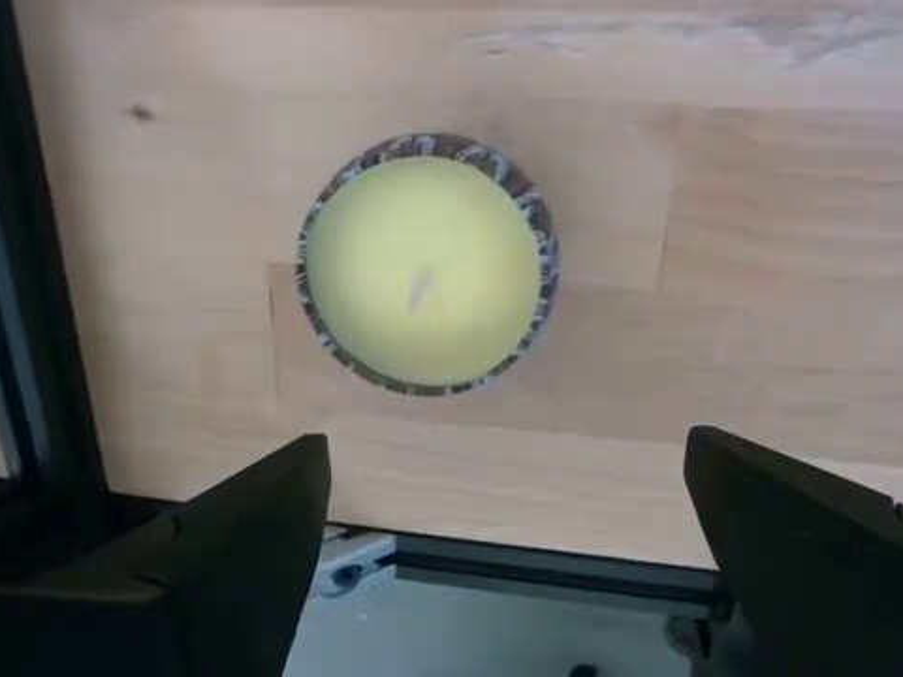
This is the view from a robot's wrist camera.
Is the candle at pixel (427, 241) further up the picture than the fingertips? Yes.
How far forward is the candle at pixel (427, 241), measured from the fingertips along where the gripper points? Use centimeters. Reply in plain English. Along where the gripper points, the separation between its tips and the candle at pixel (427, 241) is 4 cm.
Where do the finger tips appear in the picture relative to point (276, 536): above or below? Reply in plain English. The finger tips appear above point (276, 536) in the picture.
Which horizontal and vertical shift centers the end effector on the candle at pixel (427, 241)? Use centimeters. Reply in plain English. The lateral and vertical move bringing the gripper in line with the candle at pixel (427, 241) is 1 cm left and 3 cm up.
